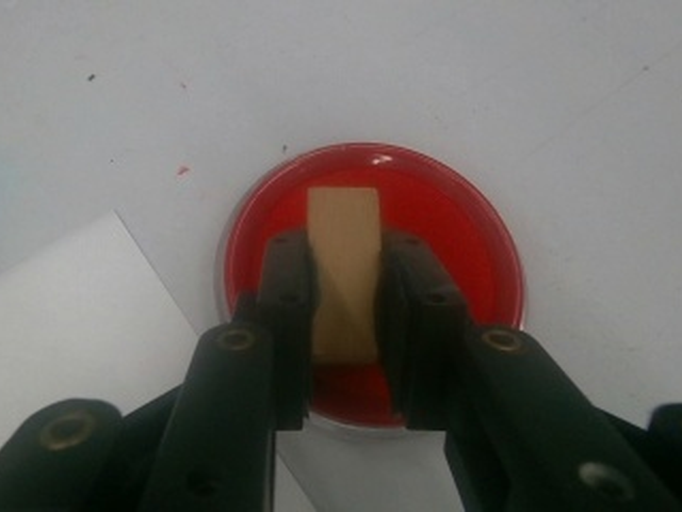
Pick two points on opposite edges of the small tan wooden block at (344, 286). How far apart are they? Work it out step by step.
Real span ≈ 3.6 cm
Edges: (344, 188), (344, 363)
Apparent span = 363 - 188 = 175 px
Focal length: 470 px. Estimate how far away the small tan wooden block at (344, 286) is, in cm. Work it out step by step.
Depth = focal length * real span / apparent span = 470 * 3.6 / 175 = 9.7 cm
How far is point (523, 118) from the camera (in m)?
0.158
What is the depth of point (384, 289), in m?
0.090
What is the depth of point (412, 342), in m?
0.075
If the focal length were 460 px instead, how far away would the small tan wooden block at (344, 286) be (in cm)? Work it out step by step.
Depth = focal length * real span / apparent span = 460 * 3.6 / 175 = 9.5 cm
